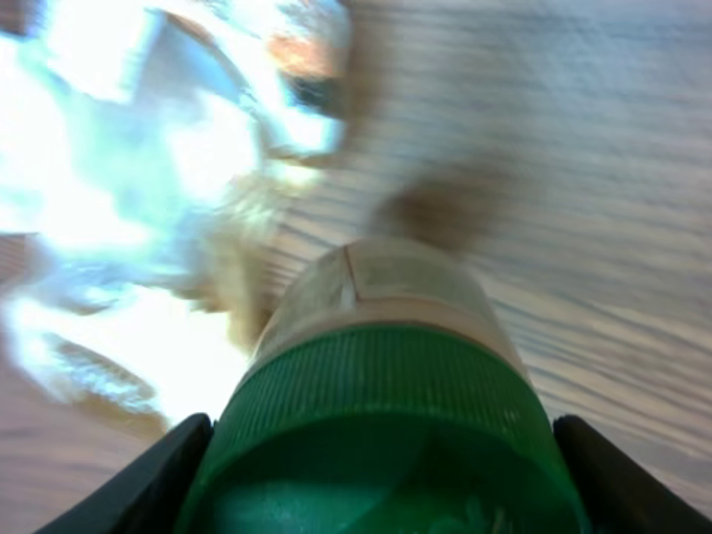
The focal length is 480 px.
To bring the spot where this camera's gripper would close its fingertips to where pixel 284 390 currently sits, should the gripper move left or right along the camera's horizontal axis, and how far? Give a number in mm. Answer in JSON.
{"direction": "left", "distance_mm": 19}

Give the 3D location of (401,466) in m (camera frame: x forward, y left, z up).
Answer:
(0.064, -0.006, -0.027)

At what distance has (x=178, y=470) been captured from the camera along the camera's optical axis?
7.7 cm

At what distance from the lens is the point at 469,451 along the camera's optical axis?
6.4 centimetres

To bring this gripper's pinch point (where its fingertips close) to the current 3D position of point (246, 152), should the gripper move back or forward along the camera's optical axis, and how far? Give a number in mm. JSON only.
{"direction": "forward", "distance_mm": 75}

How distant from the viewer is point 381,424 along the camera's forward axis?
64mm

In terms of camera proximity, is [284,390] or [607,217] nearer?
[284,390]

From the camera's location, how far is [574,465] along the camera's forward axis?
0.251 ft

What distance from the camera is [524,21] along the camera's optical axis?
0.525 feet

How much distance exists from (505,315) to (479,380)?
13.0 cm

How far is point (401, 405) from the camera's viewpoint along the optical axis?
0.06 m

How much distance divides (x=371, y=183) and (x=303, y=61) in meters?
0.06

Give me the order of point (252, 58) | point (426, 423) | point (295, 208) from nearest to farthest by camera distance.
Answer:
point (426, 423) < point (252, 58) < point (295, 208)

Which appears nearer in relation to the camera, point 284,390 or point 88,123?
point 284,390

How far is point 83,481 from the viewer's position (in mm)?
295

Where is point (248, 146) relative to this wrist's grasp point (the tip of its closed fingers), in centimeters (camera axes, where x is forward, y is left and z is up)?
(7.3, 4.5, 7.6)

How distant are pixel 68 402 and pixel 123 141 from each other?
0.558ft

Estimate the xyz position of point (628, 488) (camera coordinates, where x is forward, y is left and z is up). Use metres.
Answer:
(0.063, -0.037, -0.030)

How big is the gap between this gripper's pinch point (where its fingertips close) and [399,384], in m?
0.03

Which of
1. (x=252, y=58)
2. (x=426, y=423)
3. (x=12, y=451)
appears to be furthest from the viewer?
(x=12, y=451)

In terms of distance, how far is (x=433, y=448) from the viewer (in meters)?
0.06

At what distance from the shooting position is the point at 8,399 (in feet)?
0.95

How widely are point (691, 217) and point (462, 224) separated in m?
0.08

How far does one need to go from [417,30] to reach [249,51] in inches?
2.36

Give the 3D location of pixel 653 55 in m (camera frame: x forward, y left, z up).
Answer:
(0.152, -0.100, 0.071)

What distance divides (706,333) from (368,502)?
0.17 m

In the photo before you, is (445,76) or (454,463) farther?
(445,76)
